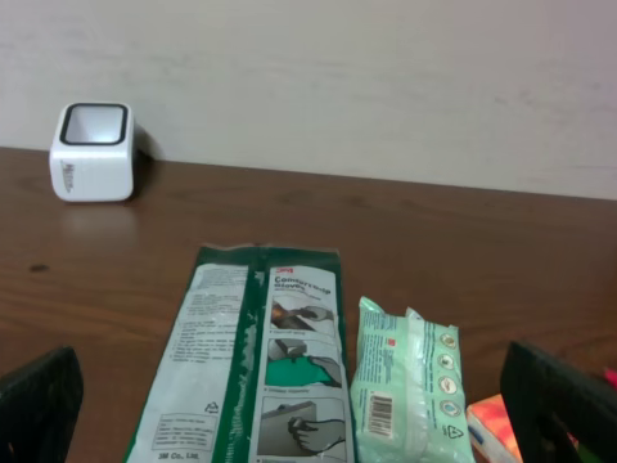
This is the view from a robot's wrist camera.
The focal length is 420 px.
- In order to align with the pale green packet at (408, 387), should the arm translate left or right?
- right
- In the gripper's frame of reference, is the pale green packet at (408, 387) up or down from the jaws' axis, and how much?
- 14.1 cm down
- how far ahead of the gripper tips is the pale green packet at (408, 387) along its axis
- about 13.8 cm
